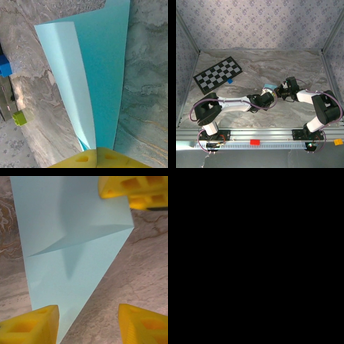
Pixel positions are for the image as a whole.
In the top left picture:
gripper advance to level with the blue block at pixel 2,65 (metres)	0.279
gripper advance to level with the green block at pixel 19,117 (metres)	0.335
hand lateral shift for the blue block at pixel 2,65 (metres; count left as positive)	+0.181
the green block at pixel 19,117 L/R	left
